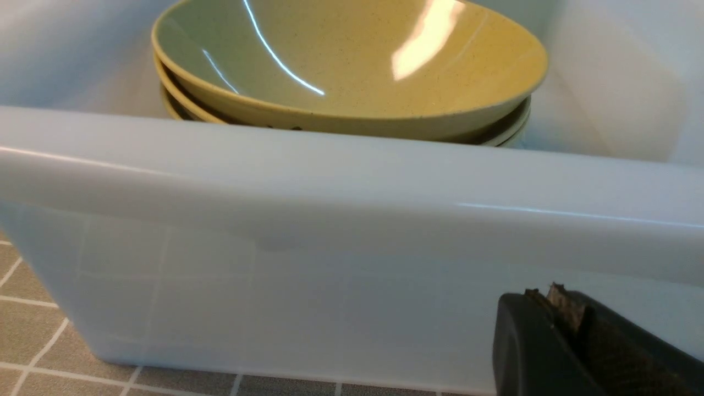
- Is point (487, 42) nearer to the camera than point (335, 272), or the other way round?
a: point (487, 42)
b: point (335, 272)
- b
- Is point (464, 314) at less than 70 mm from the camera?
a: Yes
b: No
- b
- What depth would a depth sensor at the camera report for point (418, 202)?
a: 577 mm
b: 1200 mm
c: 134 mm
d: 278 mm
- c
- Quick check: how far is point (464, 314) from point (418, 202)?
a: 155 mm
b: 15 mm
c: 72 mm
d: 33 mm
- c
- Can you tell how far point (405, 49) is from the camera?
a: 610 mm
b: 376 mm
c: 992 mm
d: 231 mm
- b
